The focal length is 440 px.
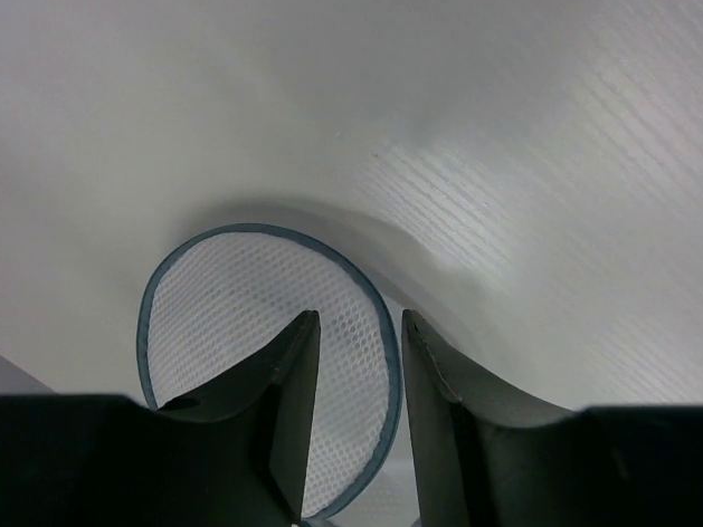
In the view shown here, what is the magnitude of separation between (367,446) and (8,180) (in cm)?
28.1

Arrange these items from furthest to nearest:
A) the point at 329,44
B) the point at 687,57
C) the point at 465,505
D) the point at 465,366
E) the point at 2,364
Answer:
the point at 2,364 > the point at 329,44 > the point at 687,57 > the point at 465,366 > the point at 465,505

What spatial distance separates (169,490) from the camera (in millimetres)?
45

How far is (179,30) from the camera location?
0.184 metres

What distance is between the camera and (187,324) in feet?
0.765

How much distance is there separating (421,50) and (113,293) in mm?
279

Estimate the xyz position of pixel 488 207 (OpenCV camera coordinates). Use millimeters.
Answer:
(59, -24, 186)

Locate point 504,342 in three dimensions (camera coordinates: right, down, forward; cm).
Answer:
(8.0, 4.1, 22.7)

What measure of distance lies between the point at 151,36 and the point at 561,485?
220 mm

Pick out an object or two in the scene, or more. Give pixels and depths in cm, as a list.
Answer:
- bag (250, 318): 21.9 cm

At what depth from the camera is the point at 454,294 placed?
0.219m

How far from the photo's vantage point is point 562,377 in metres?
0.228

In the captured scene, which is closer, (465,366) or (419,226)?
(465,366)

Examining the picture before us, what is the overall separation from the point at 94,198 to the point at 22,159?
0.165 feet

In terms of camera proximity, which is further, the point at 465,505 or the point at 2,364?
the point at 2,364

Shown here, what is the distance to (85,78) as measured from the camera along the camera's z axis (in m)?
0.215

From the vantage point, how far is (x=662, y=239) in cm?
16.9

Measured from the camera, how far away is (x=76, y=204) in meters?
0.276
